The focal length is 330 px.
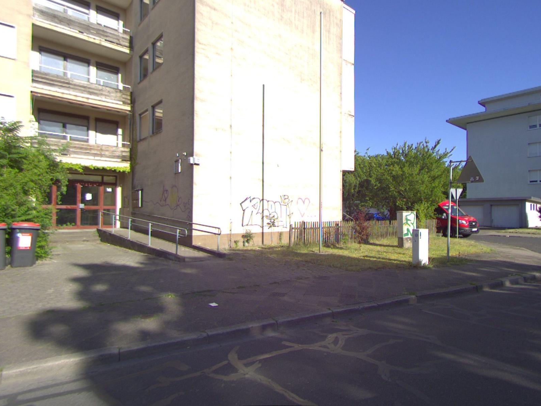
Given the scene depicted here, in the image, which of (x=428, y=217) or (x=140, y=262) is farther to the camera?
(x=428, y=217)

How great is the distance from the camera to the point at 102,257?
977 centimetres

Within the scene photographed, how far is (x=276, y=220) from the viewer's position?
567 inches

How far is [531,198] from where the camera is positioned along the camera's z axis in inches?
1250

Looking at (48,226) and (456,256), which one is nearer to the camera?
(48,226)

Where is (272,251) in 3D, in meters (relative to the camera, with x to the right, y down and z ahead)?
(0.05, 1.55, 11.13)

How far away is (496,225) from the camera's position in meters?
29.4

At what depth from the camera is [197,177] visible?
12.0 meters

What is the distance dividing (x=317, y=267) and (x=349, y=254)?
219cm

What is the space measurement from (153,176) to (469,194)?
3750 cm

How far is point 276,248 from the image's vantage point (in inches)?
458

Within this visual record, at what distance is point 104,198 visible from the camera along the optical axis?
20.4 m

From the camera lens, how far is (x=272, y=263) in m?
9.04

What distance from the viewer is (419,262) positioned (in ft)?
29.3

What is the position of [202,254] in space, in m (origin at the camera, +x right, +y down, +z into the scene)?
(-2.10, 1.54, 10.32)

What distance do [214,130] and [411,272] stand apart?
27.0 ft

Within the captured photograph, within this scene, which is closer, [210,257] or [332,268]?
[332,268]

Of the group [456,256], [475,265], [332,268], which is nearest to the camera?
[332,268]

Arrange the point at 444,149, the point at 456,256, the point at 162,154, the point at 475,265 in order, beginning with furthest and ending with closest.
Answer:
the point at 444,149, the point at 162,154, the point at 456,256, the point at 475,265

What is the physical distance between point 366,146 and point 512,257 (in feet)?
162

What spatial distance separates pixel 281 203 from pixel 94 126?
10.5 meters

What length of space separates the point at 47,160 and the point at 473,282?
41.2 ft

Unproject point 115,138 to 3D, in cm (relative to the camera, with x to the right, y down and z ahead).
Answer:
(-815, -325, 1784)
